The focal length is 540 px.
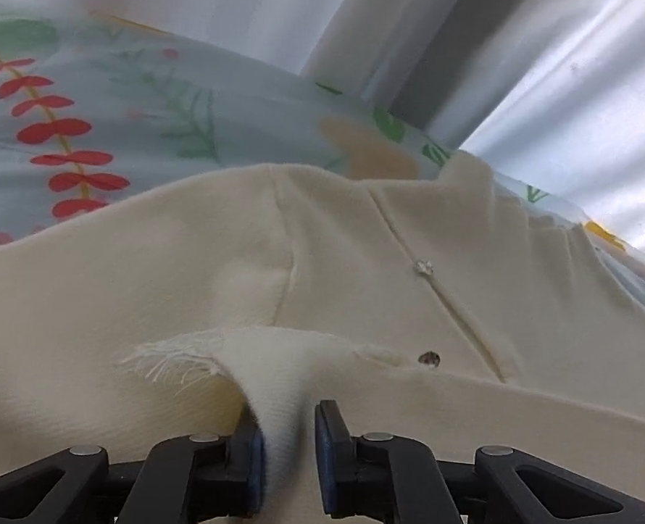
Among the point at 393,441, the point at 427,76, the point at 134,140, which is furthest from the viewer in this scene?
the point at 427,76

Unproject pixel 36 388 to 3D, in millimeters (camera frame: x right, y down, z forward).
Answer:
(-84, 37, 141)

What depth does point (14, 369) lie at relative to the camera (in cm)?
14.0

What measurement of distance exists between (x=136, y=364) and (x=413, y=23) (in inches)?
10.74

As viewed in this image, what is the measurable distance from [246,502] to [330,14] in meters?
0.302

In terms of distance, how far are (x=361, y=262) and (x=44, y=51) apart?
195mm

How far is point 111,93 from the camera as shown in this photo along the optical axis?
9.61 inches

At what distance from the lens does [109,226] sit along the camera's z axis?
0.650 ft

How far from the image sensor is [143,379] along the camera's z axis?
0.153m

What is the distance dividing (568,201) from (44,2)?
0.438 metres

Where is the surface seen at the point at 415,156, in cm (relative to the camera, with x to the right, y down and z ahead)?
(5.7, -6.4, 32.4)

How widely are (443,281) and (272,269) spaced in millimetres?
93

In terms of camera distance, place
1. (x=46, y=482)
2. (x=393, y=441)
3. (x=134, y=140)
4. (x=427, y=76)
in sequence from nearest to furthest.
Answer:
1. (x=46, y=482)
2. (x=393, y=441)
3. (x=134, y=140)
4. (x=427, y=76)

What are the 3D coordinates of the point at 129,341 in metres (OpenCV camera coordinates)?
(-0.064, 0.026, 0.172)

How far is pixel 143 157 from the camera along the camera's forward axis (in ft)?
0.762

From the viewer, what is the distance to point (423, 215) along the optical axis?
0.915 ft

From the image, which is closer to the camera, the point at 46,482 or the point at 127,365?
the point at 46,482

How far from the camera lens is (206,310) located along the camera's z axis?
0.635ft

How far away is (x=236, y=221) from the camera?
0.222m

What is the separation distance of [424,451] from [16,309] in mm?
138

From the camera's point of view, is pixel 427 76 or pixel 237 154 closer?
pixel 237 154

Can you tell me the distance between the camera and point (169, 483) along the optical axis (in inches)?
3.15

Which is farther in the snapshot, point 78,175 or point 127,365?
point 78,175
